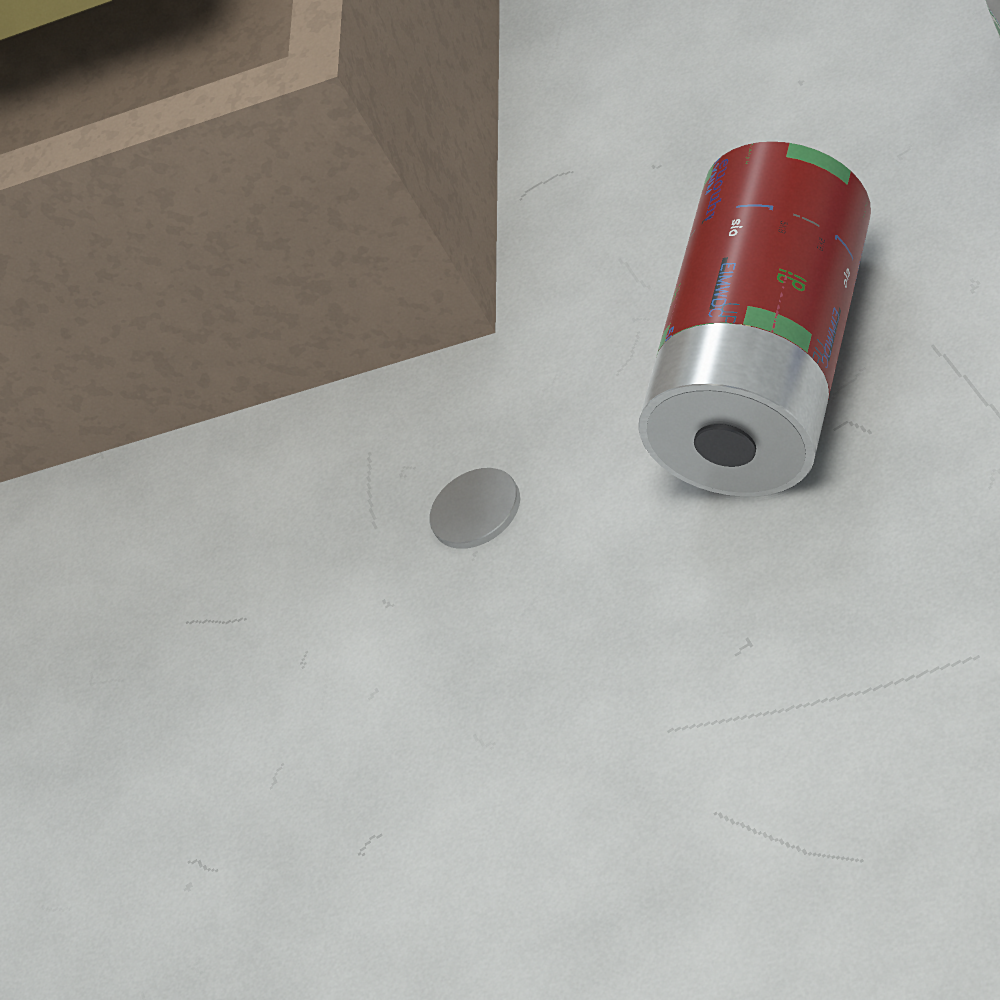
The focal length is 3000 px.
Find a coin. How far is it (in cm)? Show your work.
Location: (474, 508)
Edge pixels: (435, 534), (514, 481)
Size in pixels = sqrt((514 - 435)^2 + (534 - 481)^2) = 95 px
Actual size ≈ 1.9 cm
Distance from the camera = focal length * actual size / size in pixels = 3000 * 1.9 / 95 = 60.0 cm
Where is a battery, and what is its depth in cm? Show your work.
Location: (756, 320)
Edge pixels: (714, 491), (795, 144)
Size in pixels = sqrt((795 - 714)^2 + (491 - 144)^2) = 356 px
Actual size ≈ 6.8 cm
Distance from the camera = focal length * actual size / size in pixels = 3000 * 6.8 / 356 = 57.3 cm
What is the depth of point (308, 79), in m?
0.573
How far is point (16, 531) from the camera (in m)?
0.644
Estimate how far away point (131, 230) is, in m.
0.600
